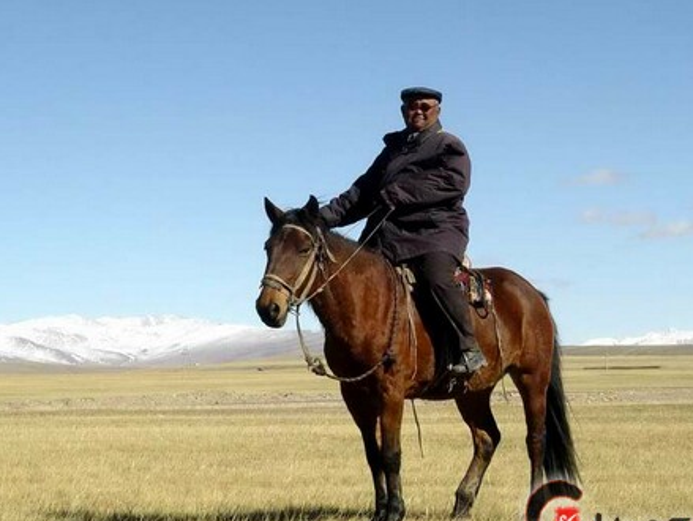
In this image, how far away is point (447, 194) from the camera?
11790mm

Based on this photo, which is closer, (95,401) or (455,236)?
(455,236)

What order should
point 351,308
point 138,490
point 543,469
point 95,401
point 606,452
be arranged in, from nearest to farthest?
1. point 351,308
2. point 543,469
3. point 138,490
4. point 606,452
5. point 95,401

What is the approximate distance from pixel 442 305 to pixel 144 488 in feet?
21.3

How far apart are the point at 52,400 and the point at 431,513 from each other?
165 feet

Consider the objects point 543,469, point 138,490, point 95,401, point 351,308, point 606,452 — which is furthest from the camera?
point 95,401

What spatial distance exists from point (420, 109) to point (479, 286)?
2010 mm

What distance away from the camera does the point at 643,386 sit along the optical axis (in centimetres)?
6863

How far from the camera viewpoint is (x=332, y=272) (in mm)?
11123

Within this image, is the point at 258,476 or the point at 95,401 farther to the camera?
the point at 95,401

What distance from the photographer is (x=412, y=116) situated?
11.9 m

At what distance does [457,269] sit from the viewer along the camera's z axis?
12.1 meters

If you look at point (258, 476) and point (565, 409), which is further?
point (258, 476)

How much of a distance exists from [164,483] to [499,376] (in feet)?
20.8

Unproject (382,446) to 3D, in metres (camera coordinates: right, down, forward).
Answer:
(0.36, 1.83, 11.38)

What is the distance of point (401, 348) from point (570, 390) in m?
52.3

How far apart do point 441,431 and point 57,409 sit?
77.1ft

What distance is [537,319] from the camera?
13330 mm

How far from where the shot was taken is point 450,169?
1181cm

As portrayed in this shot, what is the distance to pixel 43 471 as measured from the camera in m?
19.1

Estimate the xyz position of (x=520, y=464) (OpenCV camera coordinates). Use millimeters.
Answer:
(3047, 3587, 20181)

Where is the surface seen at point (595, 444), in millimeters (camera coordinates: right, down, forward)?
(5105, 3766, 23472)

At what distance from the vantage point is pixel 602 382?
7737 cm
